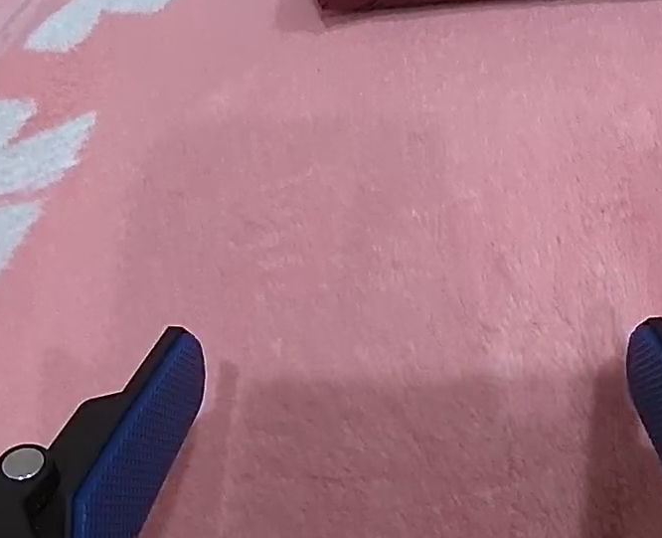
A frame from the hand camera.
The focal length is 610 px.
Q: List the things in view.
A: pink fuzzy fabric, dark red object, gripper fingers
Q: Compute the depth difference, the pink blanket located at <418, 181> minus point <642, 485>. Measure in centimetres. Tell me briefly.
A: By about 5.8 cm.
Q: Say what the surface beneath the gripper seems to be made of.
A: It seems to be made of a soft, fuzzy plush fabric.
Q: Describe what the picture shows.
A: A gripper with blue-padded black fingers is held open over a fuzzy pink fabric with white leaf-like shapes at the left, and the edge of a dark red object shows at the top.
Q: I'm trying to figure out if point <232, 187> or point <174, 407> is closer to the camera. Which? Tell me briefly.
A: Looks like point <174, 407>.
